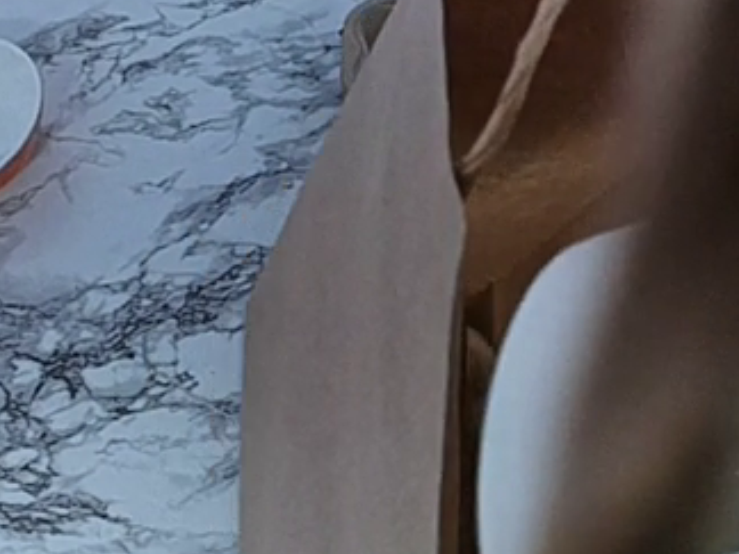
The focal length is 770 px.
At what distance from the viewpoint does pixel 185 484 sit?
1.353 feet

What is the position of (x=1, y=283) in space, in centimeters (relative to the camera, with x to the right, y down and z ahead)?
(-23.1, 0.6, 44.7)

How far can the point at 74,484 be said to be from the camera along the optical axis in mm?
406

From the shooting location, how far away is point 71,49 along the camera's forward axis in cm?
51.8

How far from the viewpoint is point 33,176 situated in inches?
18.77

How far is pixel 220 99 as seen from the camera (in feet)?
1.678

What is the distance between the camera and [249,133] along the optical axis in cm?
50.4

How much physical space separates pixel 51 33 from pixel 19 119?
109 millimetres

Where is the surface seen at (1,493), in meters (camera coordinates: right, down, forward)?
(-0.213, 0.124, 0.399)

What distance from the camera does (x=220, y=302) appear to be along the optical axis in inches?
17.95

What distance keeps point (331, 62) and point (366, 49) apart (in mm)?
56

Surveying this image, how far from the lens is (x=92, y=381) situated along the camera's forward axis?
0.430 m

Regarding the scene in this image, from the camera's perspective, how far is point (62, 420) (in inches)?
16.49

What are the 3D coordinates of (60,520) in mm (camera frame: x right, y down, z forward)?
(-175, 137, 397)
